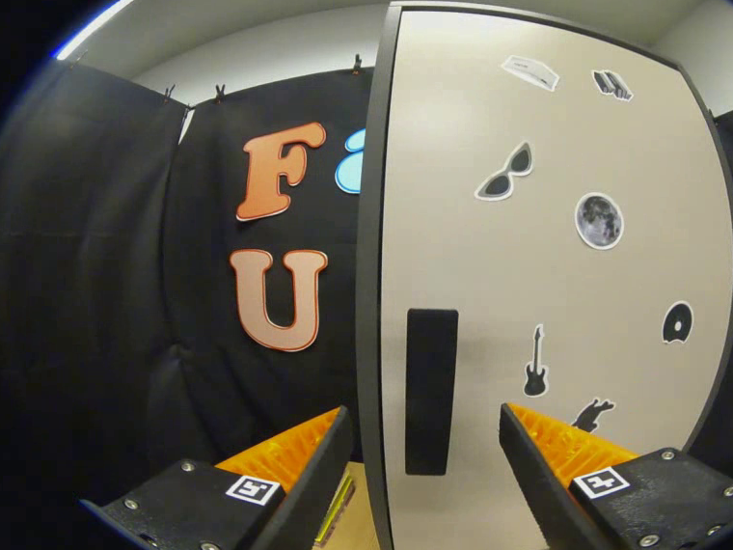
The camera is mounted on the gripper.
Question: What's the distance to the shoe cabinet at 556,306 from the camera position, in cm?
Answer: 18.5 cm.

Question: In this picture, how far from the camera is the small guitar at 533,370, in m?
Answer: 0.188 m.

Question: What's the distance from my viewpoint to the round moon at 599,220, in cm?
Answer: 17.8 cm.

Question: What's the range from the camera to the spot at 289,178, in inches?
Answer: 32.1 in.

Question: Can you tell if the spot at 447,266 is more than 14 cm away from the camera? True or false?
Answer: True.

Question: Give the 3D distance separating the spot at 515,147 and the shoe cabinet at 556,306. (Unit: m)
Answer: 0.133 m.

